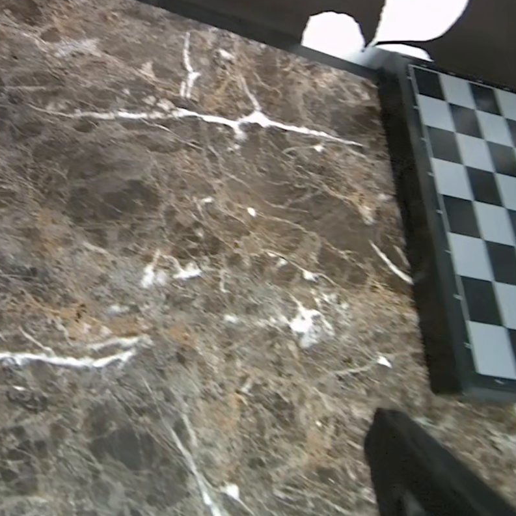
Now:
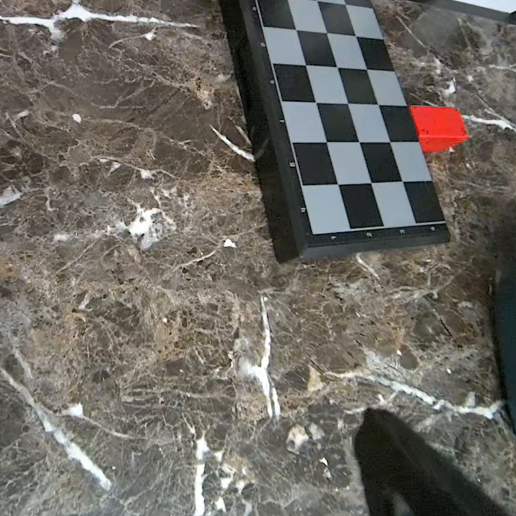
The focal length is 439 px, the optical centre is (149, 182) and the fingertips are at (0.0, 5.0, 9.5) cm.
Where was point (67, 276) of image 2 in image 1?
[233, 356]
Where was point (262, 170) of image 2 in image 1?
[419, 294]
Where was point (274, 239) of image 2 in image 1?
[430, 368]
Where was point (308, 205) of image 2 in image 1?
[473, 343]
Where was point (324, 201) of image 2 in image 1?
[490, 342]
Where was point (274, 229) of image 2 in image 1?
[430, 357]
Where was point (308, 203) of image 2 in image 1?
[473, 340]
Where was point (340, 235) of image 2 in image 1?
[507, 382]
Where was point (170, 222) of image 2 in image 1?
[329, 327]
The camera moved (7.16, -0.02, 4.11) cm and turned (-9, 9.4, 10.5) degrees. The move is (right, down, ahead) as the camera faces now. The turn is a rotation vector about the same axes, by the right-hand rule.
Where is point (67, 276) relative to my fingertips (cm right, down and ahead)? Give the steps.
Same point in image 1: (233, 356)
Lens distortion: small
Corrected for the turn = (233, 356) rotated by (9, -9.4, -10.5) degrees = (180, 267)
Disparity in x = 180 − 67 = 113 px
Pixels from centre = 180 − 149 = 31 px
Depth = (focal length × move right − pixels from centre × move ahead) ÷ disparity = (439 × 7.16 − 31 × 4.11) ÷ 113 = (3143.24 − 127.41) ÷ 113 = 3015.83 ÷ 113 = 26.7 cm
Right of the camera ≈ -4.9 cm
Down from the camera ≈ 5.3 cm
From the fingertips = (right, down, depth) − fingertips = (-4.9, 5.3, 26.7) − (0.0, 5.0, 9.5) = (-4.9, 0.3, 17.2) cm
Between the fingers? no
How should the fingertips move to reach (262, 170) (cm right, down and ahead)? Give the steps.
Same point in image 1: (419, 294)
Lens distortion: small
Corrected for the turn = (419, 294) rotated by (9, -9.4, -10.5) degrees = (333, 178)
Disparity in x = 333 − 262 = 71 px
Pixels from centre = 333 − 149 = 184 px
Depth = (focal length × move right − pixels from centre × move ahead) ÷ disparity = (439 × 7.16 − 184 × 4.11) ÷ 71 = (3143.24 − 756.24) ÷ 71 = 2387 ÷ 71 = 33.6 cm
Right of the camera = (x − centre x) × depth ÷ focal length = (262 − 149) × 33.6 ÷ 439 = 8.6 cm
Down from the camera = (y − centre y) × depth ÷ focal length = (170 − 182) × 33.6 ÷ 439 = -0.9 cm
From the fingertips = (right, down, depth) − fingertips = (8.6, -0.9, 33.6) − (0.0, 5.0, 9.5) = (8.6, -5.9, 24.1) cm
Between the fingers? no
